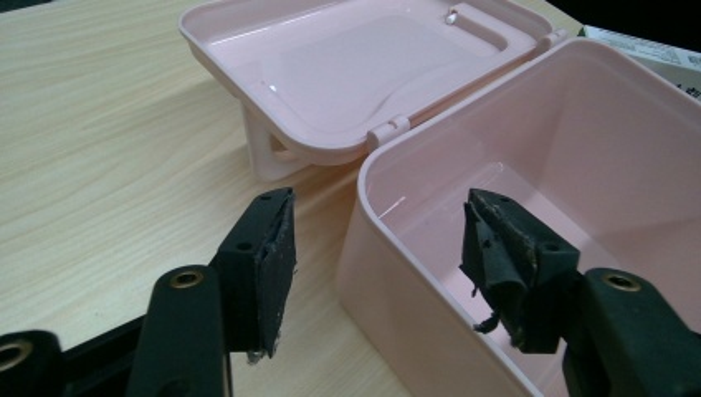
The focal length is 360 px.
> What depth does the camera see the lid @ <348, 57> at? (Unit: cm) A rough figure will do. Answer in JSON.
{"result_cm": 24}
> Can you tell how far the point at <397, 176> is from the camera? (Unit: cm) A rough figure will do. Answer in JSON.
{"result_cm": 19}
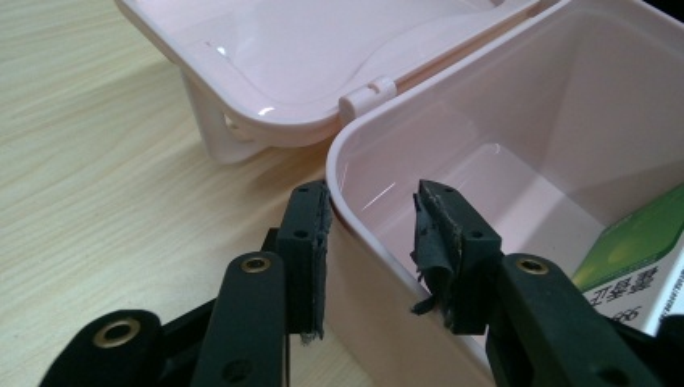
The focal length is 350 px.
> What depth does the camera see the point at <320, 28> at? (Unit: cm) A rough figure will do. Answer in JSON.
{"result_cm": 20}
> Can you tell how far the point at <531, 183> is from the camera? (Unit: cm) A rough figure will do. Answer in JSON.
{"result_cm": 27}
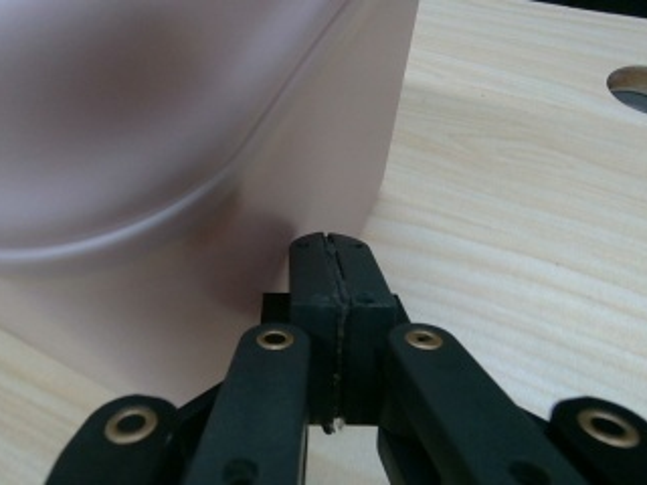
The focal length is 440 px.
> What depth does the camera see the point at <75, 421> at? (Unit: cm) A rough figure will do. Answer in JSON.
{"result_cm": 15}
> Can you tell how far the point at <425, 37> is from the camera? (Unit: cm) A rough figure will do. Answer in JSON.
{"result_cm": 31}
